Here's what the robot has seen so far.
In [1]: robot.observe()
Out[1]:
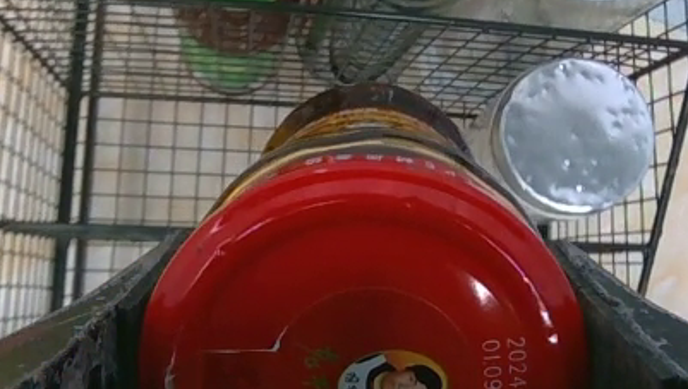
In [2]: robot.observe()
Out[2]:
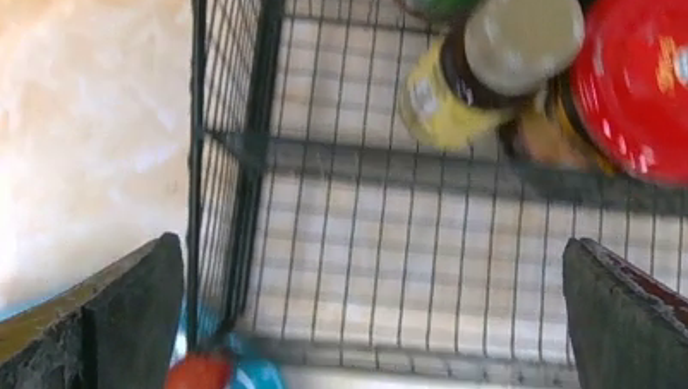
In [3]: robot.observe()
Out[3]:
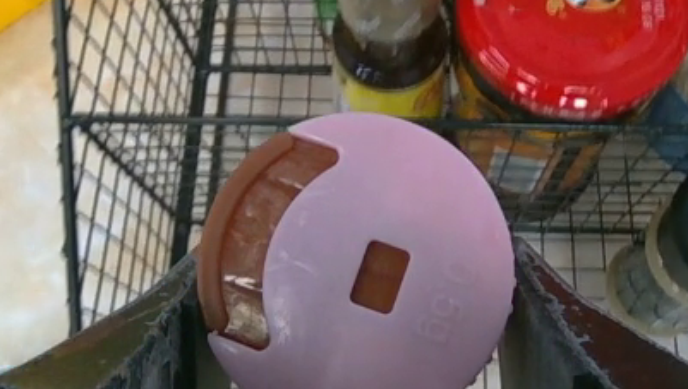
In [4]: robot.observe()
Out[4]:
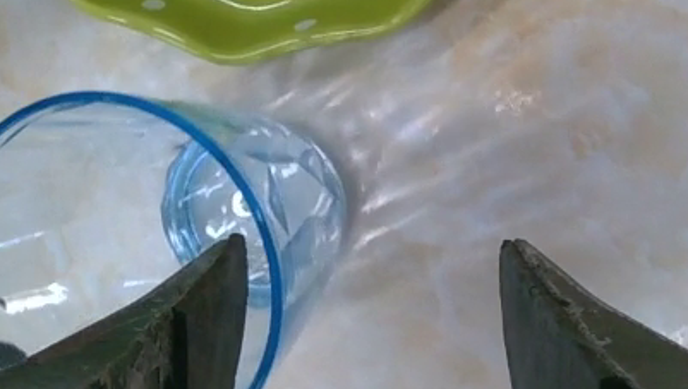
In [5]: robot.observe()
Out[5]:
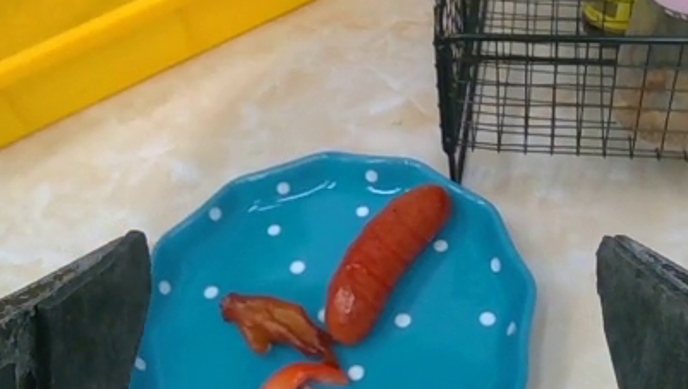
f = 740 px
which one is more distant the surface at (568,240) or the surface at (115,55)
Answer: the surface at (115,55)
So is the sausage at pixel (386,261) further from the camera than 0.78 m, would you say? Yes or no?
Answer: no
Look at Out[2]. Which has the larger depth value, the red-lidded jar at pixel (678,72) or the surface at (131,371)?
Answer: the red-lidded jar at pixel (678,72)
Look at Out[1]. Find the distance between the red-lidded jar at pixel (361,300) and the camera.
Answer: 0.102 m
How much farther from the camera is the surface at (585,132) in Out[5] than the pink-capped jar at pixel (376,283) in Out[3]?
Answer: 0.316 m
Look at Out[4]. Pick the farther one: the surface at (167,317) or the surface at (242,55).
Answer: the surface at (242,55)
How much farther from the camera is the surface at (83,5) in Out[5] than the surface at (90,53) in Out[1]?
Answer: 0.186 m
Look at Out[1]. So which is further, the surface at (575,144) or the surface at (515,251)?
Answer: the surface at (575,144)
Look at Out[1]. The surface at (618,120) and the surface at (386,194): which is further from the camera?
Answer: the surface at (618,120)
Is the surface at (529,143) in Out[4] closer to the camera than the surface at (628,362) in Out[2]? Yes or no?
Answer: no
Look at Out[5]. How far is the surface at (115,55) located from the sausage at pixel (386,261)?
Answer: 0.251 m
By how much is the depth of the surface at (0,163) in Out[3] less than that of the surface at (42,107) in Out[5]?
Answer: 0.106 m
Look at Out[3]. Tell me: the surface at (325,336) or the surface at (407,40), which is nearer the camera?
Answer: the surface at (325,336)
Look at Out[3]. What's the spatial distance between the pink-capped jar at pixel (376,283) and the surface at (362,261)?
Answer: 0.004 m
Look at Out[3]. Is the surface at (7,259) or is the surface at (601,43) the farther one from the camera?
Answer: the surface at (7,259)
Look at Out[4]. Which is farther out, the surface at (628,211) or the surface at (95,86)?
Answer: the surface at (95,86)
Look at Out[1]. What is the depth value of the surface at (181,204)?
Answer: 0.419 m
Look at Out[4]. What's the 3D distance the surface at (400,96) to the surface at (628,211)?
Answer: 0.077 m
